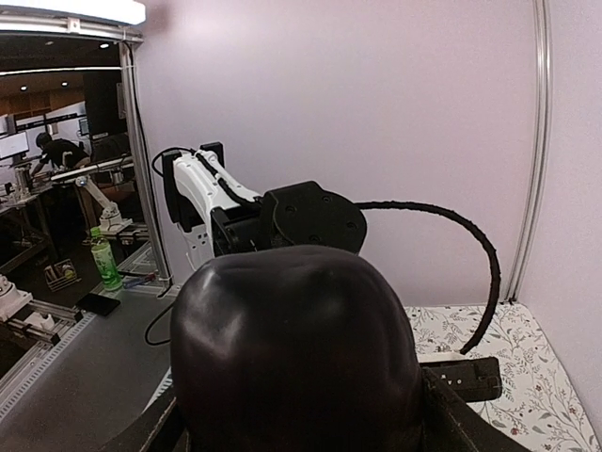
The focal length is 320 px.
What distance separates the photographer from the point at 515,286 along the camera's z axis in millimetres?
759

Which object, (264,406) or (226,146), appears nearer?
(264,406)

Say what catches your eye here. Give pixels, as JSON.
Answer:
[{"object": "eggplant", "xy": [296, 348]}]

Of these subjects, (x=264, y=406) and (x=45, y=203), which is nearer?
(x=264, y=406)

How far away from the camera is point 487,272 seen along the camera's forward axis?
0.781 meters

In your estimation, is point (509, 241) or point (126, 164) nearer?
point (509, 241)

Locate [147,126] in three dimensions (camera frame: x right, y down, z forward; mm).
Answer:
(-410, -256, 754)

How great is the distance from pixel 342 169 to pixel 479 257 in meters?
0.439

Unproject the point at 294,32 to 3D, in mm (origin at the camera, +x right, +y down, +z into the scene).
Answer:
(-17, -423, 625)

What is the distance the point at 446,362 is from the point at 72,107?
4.635 meters

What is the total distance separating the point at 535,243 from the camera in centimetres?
68.0

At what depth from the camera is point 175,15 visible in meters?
0.633

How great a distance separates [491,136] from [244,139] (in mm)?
592

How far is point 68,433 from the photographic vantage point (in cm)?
41.6

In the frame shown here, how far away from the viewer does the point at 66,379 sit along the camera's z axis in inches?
21.42

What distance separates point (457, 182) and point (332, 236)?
63.7 centimetres

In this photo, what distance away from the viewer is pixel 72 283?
2383 millimetres

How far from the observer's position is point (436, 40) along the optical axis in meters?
0.586
